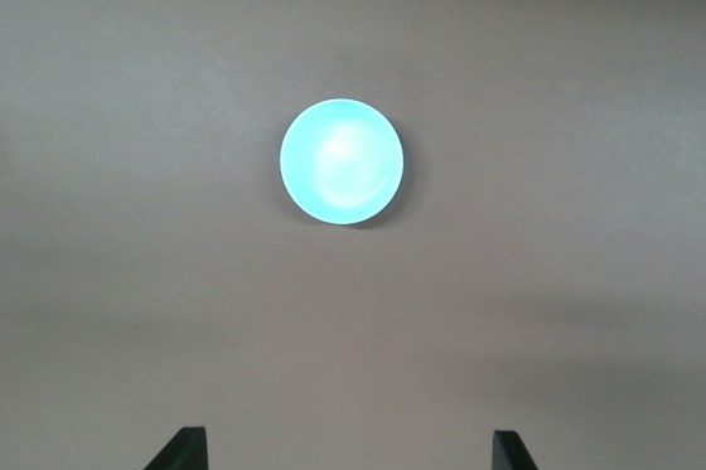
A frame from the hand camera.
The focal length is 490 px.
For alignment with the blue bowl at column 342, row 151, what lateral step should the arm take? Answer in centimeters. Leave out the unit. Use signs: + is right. -3.2
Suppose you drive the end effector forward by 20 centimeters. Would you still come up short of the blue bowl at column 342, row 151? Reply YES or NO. YES
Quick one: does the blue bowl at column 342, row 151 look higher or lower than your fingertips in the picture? higher
